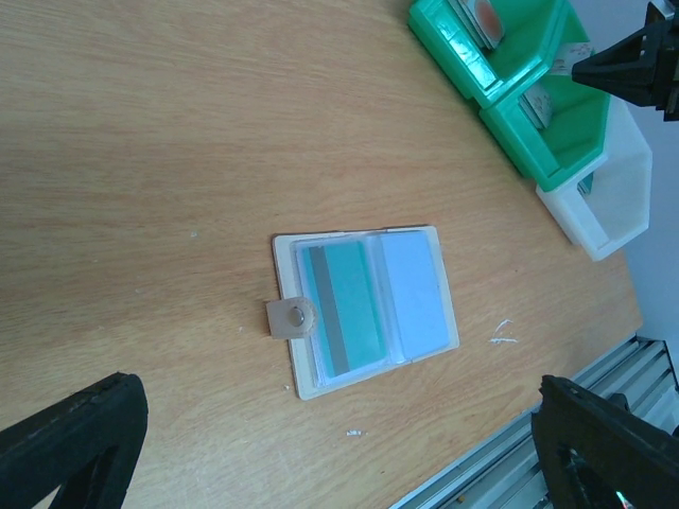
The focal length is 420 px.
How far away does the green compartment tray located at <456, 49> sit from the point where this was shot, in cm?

38.5

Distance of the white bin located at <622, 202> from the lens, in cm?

51.5

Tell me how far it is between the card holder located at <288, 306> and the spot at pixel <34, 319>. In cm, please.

11.6

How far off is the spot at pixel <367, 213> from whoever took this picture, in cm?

32.2

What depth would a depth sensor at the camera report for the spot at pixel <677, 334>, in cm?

63.1

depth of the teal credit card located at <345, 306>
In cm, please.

28.3

